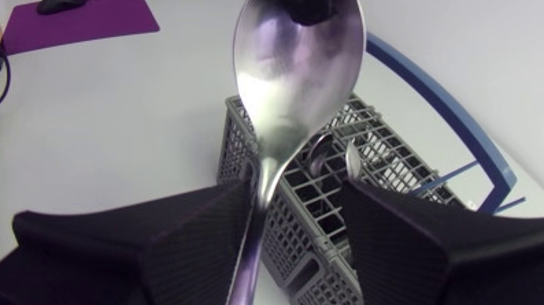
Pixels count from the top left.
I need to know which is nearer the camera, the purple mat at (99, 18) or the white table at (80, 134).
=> white table
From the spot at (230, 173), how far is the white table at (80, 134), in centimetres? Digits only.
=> 21.2
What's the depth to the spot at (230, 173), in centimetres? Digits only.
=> 31.5
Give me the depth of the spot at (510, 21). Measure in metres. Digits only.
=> 0.479
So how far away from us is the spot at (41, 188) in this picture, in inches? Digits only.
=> 11.1
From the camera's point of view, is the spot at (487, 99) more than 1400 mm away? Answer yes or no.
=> No
